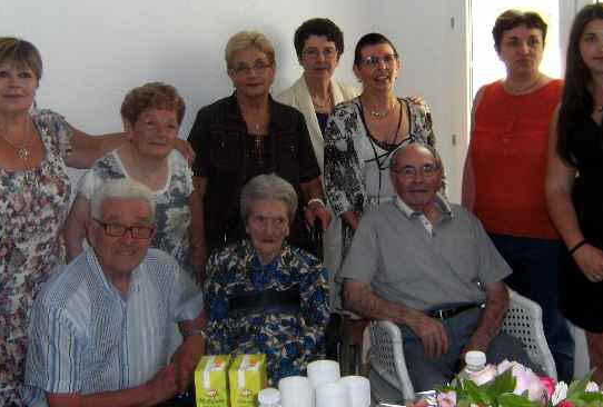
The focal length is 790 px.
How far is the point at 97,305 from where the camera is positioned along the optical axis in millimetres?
2267

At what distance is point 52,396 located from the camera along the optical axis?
2.14m

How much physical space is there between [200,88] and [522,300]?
1.74 m

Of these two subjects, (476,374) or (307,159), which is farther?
(307,159)

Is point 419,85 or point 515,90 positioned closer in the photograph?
point 515,90

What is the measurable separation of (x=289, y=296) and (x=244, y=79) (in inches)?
39.5

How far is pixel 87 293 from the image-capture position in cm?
226

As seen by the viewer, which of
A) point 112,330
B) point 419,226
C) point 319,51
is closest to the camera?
point 112,330

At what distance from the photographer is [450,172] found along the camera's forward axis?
464 cm

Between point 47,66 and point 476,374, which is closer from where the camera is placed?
point 476,374

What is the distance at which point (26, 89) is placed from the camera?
8.29ft

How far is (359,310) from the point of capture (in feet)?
9.25

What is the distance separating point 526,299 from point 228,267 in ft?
3.49

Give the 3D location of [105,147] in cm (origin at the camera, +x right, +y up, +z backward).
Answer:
(-73, 21, -292)

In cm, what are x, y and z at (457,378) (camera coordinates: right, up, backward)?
(23, -26, -119)

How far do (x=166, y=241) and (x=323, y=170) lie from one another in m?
0.86

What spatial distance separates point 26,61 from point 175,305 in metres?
0.92

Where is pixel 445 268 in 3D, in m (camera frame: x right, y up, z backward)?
(0.52, -0.23, -2.86)

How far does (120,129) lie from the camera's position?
3287 millimetres

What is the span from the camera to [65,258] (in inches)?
111

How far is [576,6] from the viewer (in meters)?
3.88

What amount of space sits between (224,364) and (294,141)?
1.64 meters

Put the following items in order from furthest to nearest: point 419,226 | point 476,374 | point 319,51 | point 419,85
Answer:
point 419,85, point 319,51, point 419,226, point 476,374
